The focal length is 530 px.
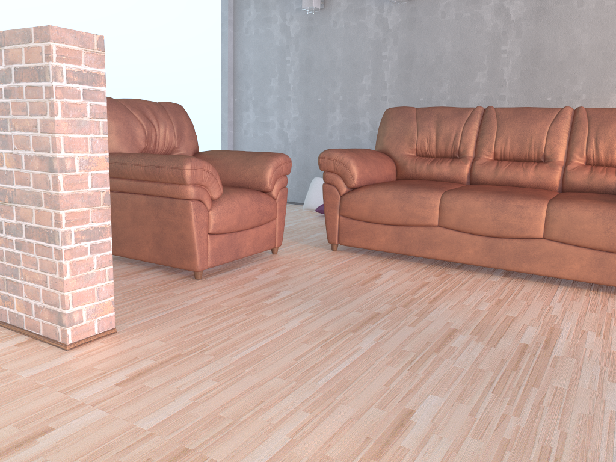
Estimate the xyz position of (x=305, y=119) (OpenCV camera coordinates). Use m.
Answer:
(-0.02, -1.13, 5.40)

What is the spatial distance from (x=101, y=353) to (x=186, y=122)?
77.2 inches

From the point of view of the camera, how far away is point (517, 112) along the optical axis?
351 centimetres

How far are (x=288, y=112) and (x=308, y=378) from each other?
418 centimetres

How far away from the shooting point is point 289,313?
2.26 meters

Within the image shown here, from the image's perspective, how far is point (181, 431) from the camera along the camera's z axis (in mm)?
1362

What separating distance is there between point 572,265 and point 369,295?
3.55 ft

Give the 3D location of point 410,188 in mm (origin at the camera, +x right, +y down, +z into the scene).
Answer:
(607, -251, 3157)

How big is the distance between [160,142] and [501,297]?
6.95 ft

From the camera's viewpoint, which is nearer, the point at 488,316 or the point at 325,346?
the point at 325,346

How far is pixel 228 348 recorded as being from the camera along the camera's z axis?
1881 millimetres

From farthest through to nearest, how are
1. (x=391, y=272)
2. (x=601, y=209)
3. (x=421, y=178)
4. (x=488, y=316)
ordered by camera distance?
(x=421, y=178) > (x=391, y=272) > (x=601, y=209) > (x=488, y=316)

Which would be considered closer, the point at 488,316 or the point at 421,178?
the point at 488,316

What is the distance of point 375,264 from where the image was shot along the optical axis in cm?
314

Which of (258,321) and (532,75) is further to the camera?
(532,75)

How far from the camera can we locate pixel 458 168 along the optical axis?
355cm

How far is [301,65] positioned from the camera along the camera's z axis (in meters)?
5.34

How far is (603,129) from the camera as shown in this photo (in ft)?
10.5

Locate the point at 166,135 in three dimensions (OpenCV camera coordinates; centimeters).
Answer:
(-86, -58, 324)

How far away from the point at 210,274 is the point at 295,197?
285 cm

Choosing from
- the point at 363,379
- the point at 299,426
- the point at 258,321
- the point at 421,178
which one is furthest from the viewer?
the point at 421,178

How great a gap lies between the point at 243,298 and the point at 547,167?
6.85 ft

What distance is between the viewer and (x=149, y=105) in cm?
325
